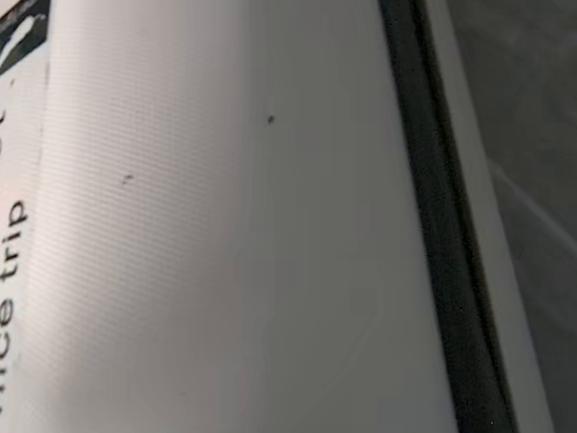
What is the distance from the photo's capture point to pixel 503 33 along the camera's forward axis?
314 millimetres

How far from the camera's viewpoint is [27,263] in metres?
0.095

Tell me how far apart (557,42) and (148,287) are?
0.263m

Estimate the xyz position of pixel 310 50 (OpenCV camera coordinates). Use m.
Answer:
(0.003, -0.032, 0.123)

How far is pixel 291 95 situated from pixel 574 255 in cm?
19.3

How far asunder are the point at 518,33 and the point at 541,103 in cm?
3.6

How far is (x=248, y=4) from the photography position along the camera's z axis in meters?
0.114

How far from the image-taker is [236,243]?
9.6 centimetres

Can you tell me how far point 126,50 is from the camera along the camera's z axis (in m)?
0.104

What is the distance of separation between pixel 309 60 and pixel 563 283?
0.186 meters

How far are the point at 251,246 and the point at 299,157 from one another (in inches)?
0.83

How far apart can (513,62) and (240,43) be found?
0.745 feet

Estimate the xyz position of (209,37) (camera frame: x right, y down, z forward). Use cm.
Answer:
(-1.5, -3.1, 10.8)

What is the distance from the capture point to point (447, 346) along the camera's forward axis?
13.5 cm

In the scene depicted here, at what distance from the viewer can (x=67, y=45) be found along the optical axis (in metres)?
0.108

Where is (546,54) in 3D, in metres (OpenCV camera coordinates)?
(0.107, -0.068, 0.301)

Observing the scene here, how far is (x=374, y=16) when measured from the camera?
150mm

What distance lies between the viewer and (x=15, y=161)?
109mm
